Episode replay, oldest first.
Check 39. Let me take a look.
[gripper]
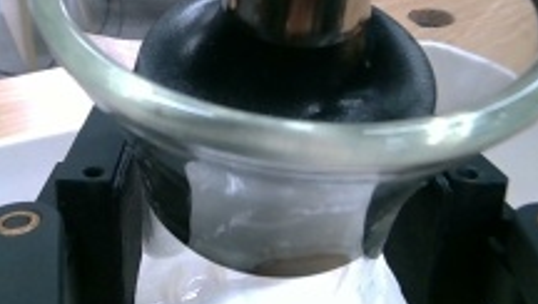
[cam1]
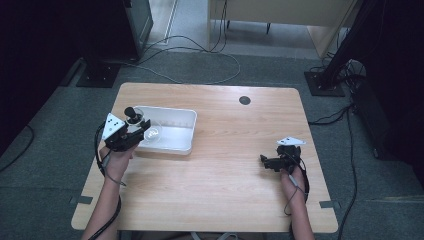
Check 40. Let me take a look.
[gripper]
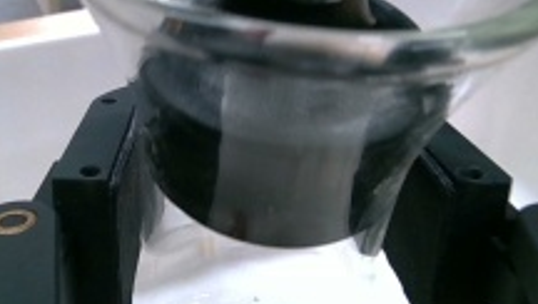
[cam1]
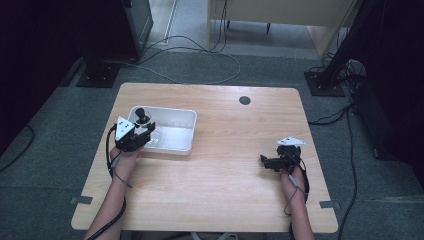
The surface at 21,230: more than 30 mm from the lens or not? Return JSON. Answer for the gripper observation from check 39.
{"result": true}
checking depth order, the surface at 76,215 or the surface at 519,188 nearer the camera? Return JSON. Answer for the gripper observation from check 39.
{"result": "surface at 76,215"}
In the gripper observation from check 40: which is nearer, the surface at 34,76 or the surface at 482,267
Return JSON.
{"result": "surface at 482,267"}
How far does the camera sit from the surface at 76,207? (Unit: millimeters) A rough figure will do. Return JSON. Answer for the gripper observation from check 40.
{"result_mm": 71}
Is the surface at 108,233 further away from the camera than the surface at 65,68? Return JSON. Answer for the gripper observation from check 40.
{"result": false}
